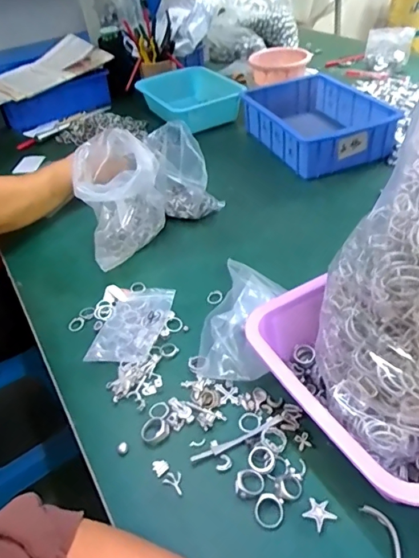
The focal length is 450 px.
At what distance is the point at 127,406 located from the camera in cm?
47.5

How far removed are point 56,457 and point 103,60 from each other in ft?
3.19

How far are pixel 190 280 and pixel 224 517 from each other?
0.32 metres

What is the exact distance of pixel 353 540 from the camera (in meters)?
0.36

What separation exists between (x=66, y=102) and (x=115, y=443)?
932 millimetres

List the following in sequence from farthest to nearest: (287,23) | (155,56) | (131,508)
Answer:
(287,23) → (155,56) → (131,508)

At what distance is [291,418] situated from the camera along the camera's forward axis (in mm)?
443

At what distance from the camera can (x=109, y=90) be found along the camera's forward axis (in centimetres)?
117.4

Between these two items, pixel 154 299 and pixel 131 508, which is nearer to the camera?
pixel 131 508

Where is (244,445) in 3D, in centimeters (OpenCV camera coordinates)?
(3.3, 15.7, 42.9)

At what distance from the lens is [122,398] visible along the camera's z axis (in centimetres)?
48.1

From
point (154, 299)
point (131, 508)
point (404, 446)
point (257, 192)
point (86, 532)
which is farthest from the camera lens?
point (257, 192)

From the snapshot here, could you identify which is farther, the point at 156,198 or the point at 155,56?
the point at 155,56

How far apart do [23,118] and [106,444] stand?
2.962 feet

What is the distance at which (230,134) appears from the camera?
39.52 inches

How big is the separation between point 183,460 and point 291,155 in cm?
58.8

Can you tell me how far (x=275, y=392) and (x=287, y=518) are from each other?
0.12 metres

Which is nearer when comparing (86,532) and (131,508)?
(86,532)

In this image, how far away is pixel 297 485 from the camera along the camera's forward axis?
1.303 feet

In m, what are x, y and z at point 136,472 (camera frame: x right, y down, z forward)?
(-0.068, 0.180, 0.423)

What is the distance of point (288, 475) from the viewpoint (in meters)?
0.41

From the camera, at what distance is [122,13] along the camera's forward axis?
2484mm

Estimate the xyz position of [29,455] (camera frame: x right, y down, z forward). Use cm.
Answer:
(-40.6, 39.9, 102.7)
